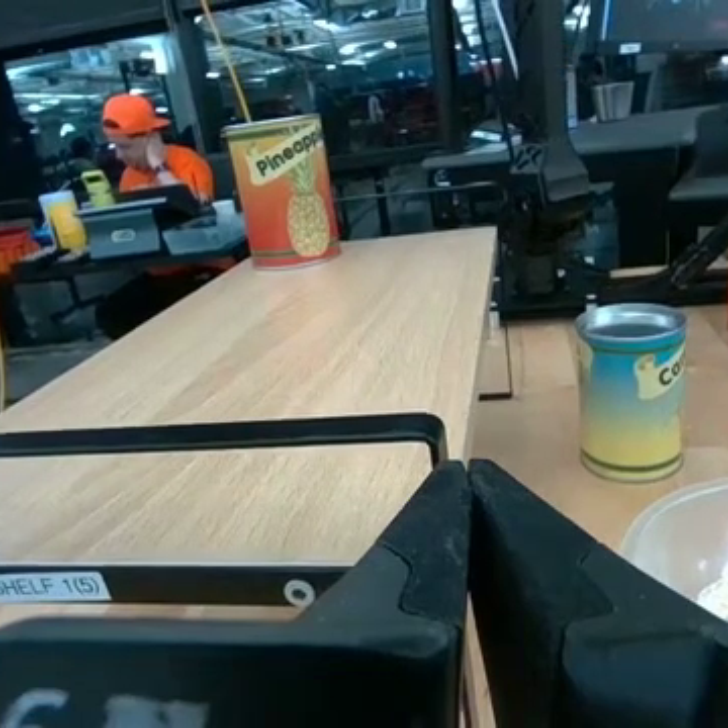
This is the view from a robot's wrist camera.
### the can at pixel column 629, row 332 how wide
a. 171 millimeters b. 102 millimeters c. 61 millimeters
c

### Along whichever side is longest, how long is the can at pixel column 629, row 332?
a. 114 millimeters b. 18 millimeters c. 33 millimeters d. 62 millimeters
a

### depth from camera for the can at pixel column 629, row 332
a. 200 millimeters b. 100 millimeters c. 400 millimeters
c

